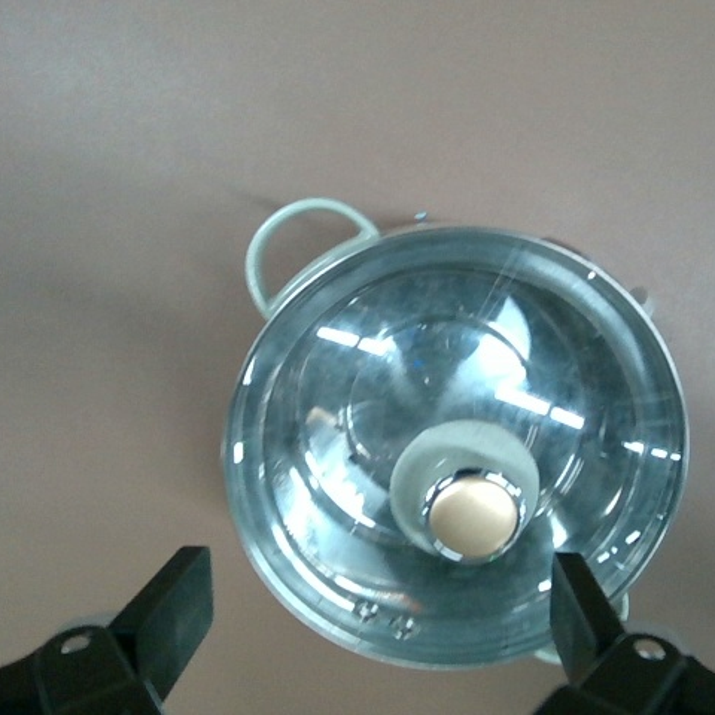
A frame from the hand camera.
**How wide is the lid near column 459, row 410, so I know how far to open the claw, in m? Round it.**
Best guess: 0.24 m.

